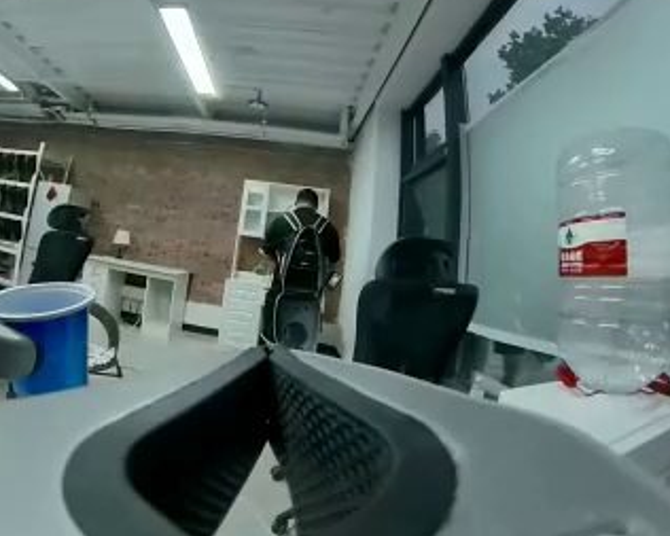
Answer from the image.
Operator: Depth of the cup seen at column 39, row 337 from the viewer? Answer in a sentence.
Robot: It's roughly 0.13 meters from the lens.
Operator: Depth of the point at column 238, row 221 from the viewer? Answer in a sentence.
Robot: It's roughly 3.37 meters from the lens.
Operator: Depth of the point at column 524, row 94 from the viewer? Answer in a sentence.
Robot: It's roughly 1.32 meters from the lens.
